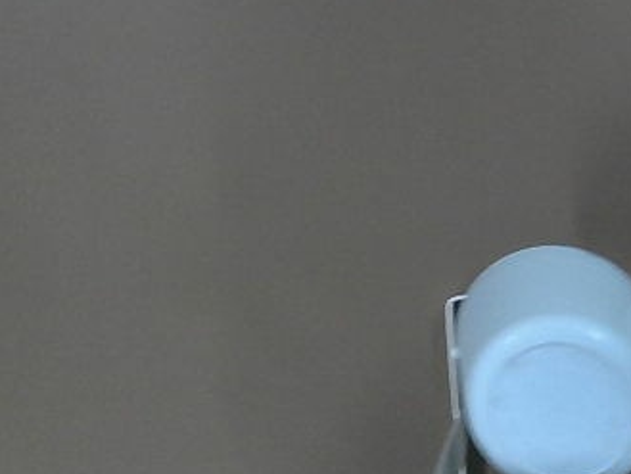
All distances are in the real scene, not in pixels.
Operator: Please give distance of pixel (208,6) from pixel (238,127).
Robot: 6.2 centimeters
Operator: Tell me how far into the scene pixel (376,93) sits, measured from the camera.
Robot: 43.2 centimeters
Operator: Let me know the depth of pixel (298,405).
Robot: 43.7 centimeters
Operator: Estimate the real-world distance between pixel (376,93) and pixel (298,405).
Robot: 15.6 centimeters
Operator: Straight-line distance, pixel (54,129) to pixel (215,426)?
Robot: 16.9 centimeters
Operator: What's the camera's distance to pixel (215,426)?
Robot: 44.6 centimeters
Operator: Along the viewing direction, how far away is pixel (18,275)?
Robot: 47.1 centimeters
